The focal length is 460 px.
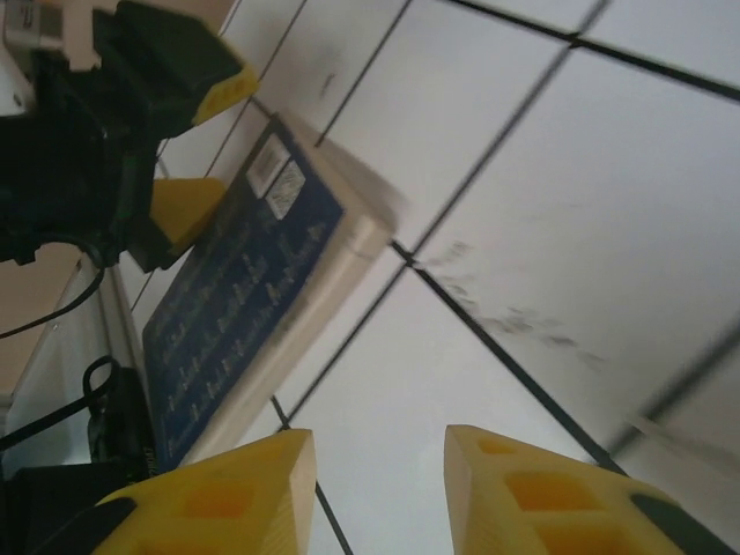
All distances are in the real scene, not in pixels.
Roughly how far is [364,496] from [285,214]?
0.441 feet

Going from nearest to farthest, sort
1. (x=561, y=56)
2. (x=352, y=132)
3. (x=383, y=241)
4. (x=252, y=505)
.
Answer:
(x=252, y=505) → (x=561, y=56) → (x=383, y=241) → (x=352, y=132)

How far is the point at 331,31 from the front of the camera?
26.7 cm

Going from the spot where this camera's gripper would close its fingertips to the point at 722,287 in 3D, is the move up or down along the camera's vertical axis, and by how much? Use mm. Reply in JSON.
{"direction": "up", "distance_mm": 33}

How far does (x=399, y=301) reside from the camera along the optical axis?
18.9cm

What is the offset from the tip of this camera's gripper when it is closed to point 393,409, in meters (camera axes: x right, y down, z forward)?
(0.007, 0.016, 0.086)

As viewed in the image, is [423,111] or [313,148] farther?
[313,148]

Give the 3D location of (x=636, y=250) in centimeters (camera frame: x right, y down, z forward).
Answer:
(7.9, -1.0, 13.4)

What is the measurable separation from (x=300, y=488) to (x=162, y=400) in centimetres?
22.5

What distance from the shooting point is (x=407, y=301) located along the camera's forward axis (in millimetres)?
186

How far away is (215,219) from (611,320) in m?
0.228

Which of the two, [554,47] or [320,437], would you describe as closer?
[554,47]

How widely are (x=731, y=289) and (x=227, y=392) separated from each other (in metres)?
0.202

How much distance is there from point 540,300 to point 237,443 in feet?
0.571

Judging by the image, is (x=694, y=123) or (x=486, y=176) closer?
(x=694, y=123)

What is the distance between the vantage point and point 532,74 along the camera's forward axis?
6.73 inches

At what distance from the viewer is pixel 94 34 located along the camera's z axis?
7.46 inches

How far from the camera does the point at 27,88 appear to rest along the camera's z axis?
0.219 metres

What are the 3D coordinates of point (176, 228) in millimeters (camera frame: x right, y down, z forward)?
(-117, -33, 276)

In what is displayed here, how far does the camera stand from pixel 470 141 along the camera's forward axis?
0.183 metres

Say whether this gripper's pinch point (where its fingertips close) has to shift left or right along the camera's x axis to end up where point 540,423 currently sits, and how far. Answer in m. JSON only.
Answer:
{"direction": "right", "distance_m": 0.051}

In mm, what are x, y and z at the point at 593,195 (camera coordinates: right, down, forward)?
(72, -28, 146)

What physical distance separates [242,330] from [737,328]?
19.3 cm

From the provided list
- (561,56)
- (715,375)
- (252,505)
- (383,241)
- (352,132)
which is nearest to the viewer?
(252,505)

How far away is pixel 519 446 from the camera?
78 mm

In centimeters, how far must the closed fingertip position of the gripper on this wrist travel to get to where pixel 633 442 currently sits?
7.8

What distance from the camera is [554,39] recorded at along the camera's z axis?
0.551 feet
